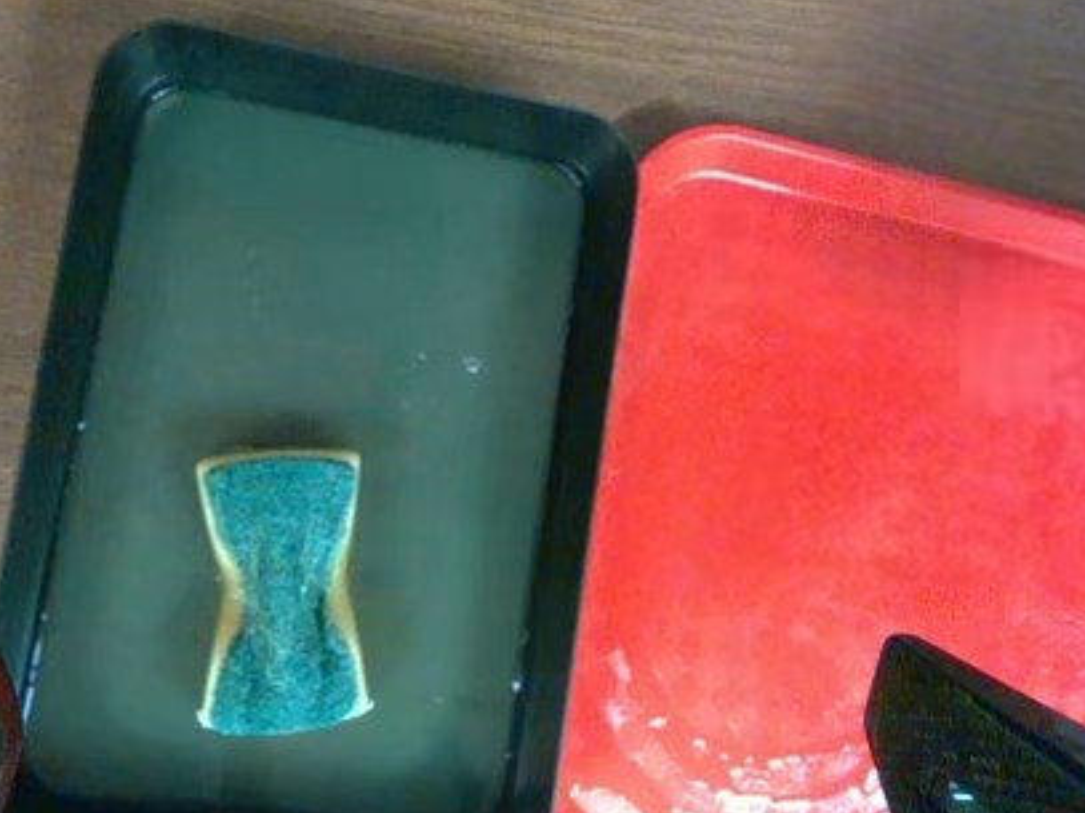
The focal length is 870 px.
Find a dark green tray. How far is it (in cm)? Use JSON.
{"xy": [131, 331], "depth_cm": 31.1}
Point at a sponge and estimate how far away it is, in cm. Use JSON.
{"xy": [283, 593], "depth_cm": 28.8}
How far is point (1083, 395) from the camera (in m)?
0.38
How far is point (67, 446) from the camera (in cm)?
30.0
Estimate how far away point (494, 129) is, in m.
0.33
